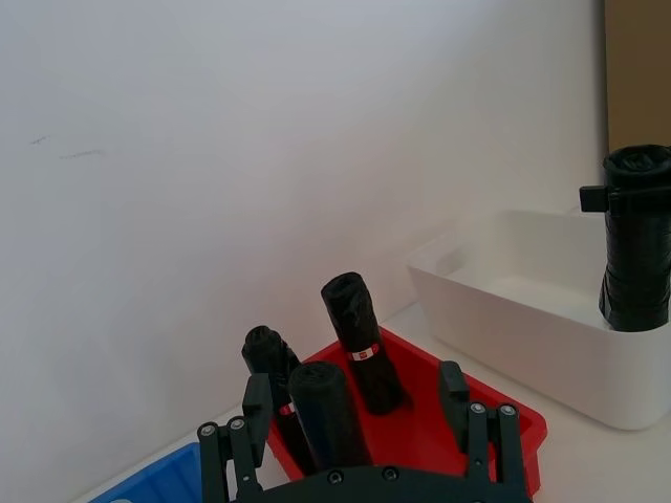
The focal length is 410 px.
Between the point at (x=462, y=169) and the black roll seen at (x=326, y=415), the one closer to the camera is the black roll seen at (x=326, y=415).
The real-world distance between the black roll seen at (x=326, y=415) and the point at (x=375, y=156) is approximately thirty-nine centimetres.
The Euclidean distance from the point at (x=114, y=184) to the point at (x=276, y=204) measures eighteen centimetres.
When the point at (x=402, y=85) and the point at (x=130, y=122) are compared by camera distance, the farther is the point at (x=402, y=85).
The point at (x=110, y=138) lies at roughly forty-two centimetres from the camera.
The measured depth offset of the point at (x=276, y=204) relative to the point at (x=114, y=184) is nine centimetres.
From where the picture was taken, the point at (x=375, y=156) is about fifty-seven centimetres away.
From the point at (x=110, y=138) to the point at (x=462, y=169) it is forty-nine centimetres.
